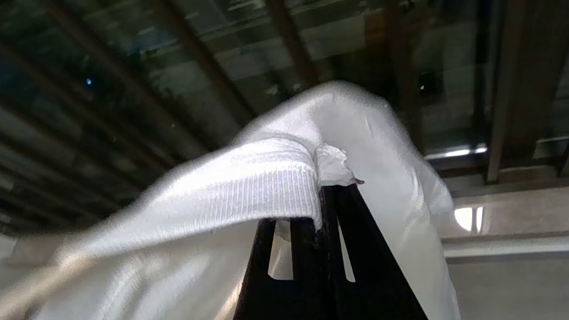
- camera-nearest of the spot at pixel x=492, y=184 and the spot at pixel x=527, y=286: the spot at pixel x=492, y=184
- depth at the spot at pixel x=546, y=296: 38.5 in
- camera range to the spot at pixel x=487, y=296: 40.4 in
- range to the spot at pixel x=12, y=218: 53.0 in
